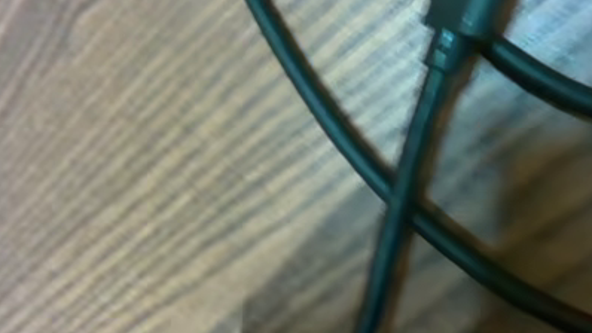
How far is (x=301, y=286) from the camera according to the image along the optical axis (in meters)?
0.110

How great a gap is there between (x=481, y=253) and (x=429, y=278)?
0.012 meters

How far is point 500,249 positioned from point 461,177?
1.6 centimetres

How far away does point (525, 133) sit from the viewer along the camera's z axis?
3.43 inches

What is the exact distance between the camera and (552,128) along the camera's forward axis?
0.085 metres

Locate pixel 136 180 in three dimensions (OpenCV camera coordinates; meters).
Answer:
(-0.042, 0.004, 0.131)

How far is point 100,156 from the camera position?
0.137 metres

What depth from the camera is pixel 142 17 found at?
0.128 meters

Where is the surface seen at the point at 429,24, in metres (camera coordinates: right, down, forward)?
(0.025, -0.027, 0.092)

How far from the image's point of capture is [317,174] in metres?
0.107

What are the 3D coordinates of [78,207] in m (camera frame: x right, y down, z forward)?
(-0.062, 0.012, 0.142)

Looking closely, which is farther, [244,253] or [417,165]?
[244,253]

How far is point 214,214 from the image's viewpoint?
120mm

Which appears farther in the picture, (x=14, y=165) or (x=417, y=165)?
(x=14, y=165)

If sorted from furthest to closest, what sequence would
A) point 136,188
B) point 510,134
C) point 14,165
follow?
point 14,165 > point 136,188 > point 510,134

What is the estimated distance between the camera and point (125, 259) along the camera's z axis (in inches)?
5.30

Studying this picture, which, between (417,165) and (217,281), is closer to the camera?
(417,165)

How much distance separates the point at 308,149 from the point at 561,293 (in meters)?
0.059

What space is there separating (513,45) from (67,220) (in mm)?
126

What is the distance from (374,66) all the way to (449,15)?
18mm

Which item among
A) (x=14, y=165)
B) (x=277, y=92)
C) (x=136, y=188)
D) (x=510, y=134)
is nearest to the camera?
(x=510, y=134)

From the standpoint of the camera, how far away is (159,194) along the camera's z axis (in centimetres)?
12.8

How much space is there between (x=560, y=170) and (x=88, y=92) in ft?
0.391
